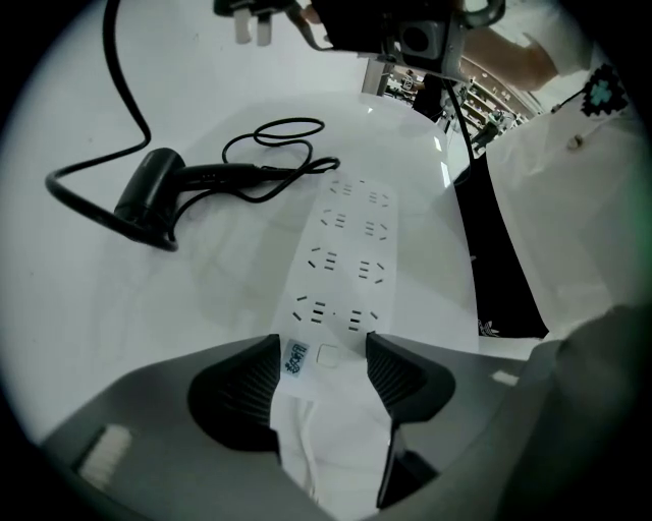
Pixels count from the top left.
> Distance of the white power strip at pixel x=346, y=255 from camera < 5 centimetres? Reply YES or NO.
NO.
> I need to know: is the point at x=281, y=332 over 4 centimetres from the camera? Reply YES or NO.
YES.
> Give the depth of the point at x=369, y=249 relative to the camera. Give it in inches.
4.7 inches.
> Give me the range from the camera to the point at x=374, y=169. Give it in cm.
22.6 centimetres.
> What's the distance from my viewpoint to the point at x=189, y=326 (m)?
0.125 metres.
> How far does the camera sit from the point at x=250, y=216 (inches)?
6.9 inches.
